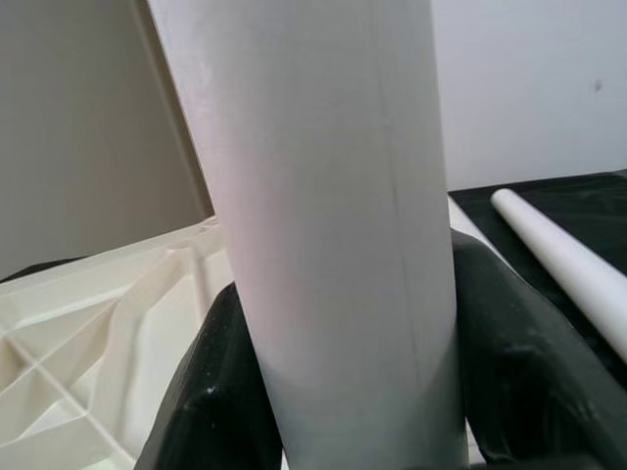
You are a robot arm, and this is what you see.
Question: Could you work out the distance between the point at <382, 113> and the point at <330, 198> (cm)? Reply in plain English.
Answer: Close to 1.4cm.

Question: Can you estimate how far the point at <257, 442> is from the point at <410, 432> (cm)? Reply in plain English.
Answer: Estimated: 2.4cm.

Question: the camera and the point at <417, 410> less than 15cm apart?
Answer: Yep.

Question: What's the camera's distance to the point at <182, 370> (cm)? Reply in plain English.
Answer: Estimated at 6.3cm.

